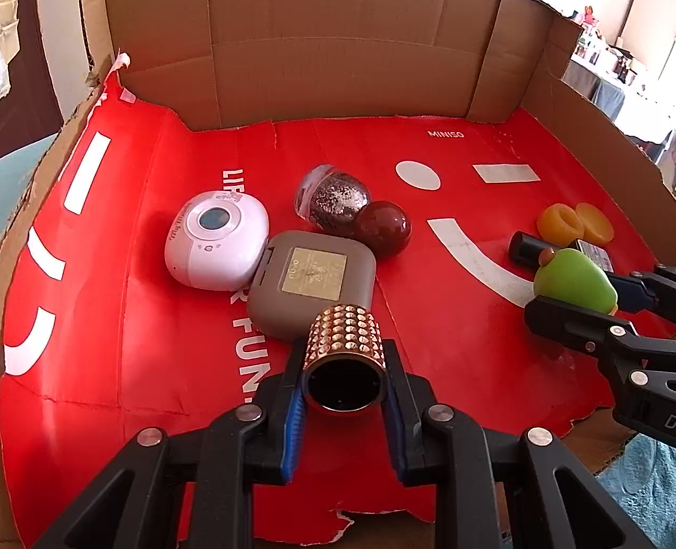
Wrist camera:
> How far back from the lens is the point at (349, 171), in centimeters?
Close to 20.0 centimeters.
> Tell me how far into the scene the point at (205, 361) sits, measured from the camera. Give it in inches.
Looks like 4.8 inches.
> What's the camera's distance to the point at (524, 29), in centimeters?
Approximately 18.7 centimeters.
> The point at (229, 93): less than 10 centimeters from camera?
no
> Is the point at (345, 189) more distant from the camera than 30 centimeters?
no
